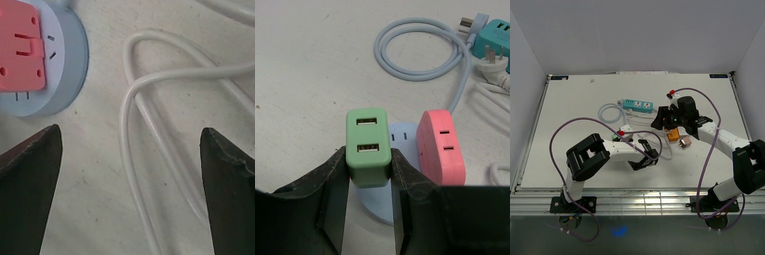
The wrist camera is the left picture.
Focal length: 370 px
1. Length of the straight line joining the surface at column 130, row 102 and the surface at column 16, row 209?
~159 millimeters.
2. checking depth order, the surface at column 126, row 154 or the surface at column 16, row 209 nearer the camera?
The surface at column 16, row 209.
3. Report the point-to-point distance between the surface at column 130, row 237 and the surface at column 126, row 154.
~72 millimeters.
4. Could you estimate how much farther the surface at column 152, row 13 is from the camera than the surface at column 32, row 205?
~142 millimeters.
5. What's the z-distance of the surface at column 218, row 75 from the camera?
~223 millimeters.
